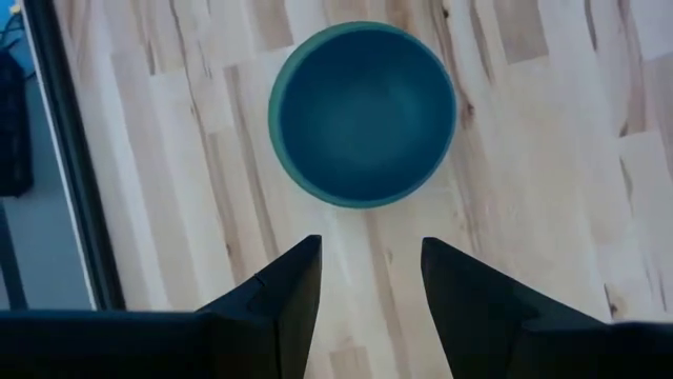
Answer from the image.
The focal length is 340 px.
Does this frame include the teal bowl? Write 1 for yes and 0 for no.
1

